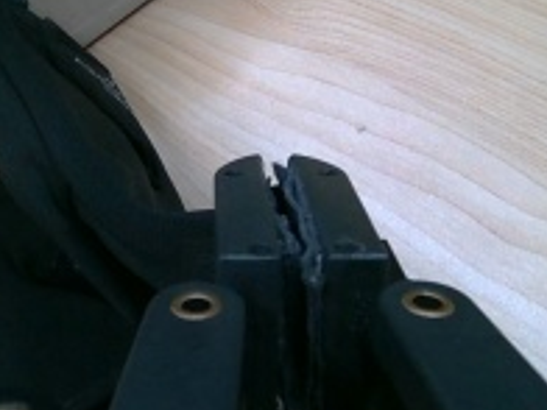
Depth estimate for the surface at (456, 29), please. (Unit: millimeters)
276 millimeters
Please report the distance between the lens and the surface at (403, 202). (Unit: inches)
9.3 inches
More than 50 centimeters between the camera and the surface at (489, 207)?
no
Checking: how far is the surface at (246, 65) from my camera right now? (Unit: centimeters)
28.0 centimeters
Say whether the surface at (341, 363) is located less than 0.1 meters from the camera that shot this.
yes
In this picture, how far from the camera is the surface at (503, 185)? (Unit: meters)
0.234 meters
